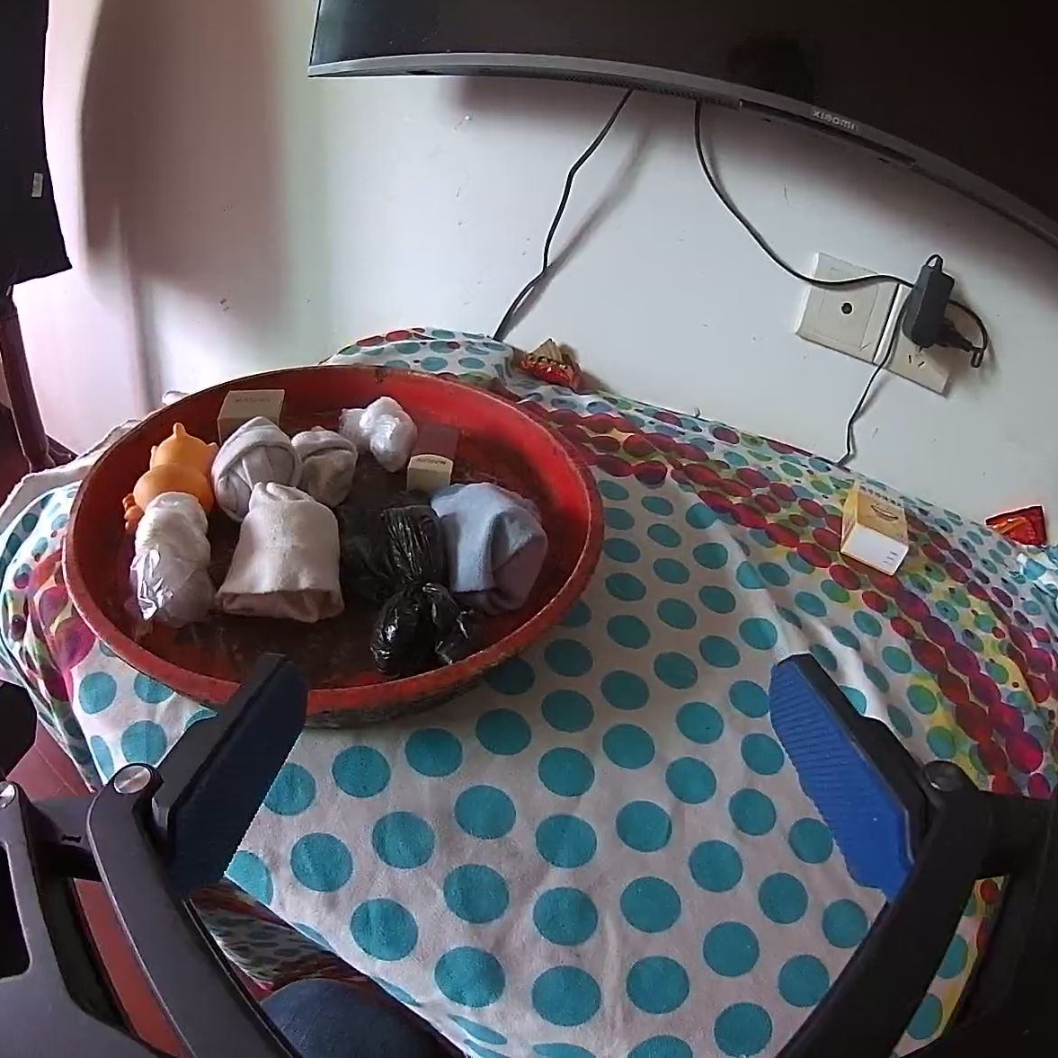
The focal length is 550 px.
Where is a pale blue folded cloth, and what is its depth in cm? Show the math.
Pixel: (492, 546)
Opposite edges: (447, 555), (545, 531)
Size in pixels = √((545 - 447)² + (555 - 531)²) = 101 px
True size ≈ 5.2 cm
Depth = focal length × true size / size in pixels = 550 × 5.2 / 101 = 28.3 cm
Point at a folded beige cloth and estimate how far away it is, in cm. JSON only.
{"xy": [285, 560], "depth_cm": 24.0}
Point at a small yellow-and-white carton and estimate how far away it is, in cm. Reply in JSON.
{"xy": [878, 529], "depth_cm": 37.3}
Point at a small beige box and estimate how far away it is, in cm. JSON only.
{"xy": [246, 409], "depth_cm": 34.1}
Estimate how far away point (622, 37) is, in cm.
31.2
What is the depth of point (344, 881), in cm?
16.1
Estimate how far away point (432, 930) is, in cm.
15.2
